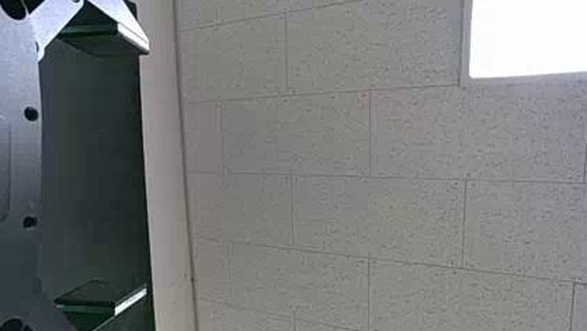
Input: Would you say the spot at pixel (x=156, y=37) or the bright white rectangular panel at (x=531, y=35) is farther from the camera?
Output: The spot at pixel (x=156, y=37).
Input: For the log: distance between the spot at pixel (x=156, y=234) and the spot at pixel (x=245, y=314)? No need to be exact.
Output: 518 mm.
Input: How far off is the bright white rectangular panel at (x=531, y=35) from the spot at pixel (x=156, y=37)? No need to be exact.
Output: 1247 mm.
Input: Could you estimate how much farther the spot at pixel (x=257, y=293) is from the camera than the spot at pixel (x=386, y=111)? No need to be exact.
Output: 266 mm.
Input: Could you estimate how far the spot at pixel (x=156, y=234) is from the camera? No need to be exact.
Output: 1171 mm.
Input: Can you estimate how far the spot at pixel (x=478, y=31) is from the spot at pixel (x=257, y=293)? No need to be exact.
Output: 1236 mm.
